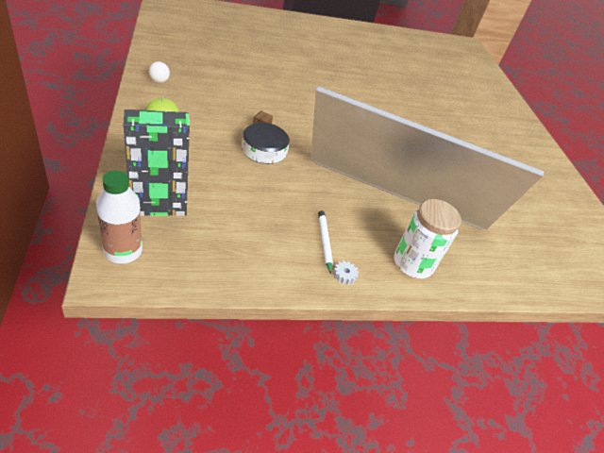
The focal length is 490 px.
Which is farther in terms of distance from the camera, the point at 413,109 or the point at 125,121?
the point at 413,109

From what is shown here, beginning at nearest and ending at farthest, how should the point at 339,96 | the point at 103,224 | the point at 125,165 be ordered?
the point at 103,224 → the point at 339,96 → the point at 125,165

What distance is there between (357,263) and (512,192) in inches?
10.00

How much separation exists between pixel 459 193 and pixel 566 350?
1.177m

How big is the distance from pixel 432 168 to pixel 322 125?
186 mm

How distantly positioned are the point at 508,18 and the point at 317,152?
1548 millimetres

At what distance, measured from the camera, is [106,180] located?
595mm

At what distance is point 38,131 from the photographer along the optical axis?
1.918m

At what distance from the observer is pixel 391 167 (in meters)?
0.814

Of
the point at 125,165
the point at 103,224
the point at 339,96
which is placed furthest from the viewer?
the point at 125,165

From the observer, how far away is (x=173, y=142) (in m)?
0.657

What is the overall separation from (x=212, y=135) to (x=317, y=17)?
0.647m

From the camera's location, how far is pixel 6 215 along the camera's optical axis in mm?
1346

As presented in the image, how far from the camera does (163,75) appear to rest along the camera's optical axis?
97.6 centimetres

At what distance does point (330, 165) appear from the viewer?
2.938 ft

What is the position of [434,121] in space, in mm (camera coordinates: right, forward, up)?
(296, 1099, 235)

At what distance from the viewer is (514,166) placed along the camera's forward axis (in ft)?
2.221

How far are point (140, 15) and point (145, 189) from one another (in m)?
0.674

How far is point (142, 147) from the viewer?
65.3 cm

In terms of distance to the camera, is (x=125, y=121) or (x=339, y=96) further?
(x=339, y=96)

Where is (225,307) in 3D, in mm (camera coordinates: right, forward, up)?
(-103, 661, -108)

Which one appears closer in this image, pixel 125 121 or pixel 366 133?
pixel 125 121

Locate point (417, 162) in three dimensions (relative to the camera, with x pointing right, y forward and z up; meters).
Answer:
(0.180, 0.769, 0.099)
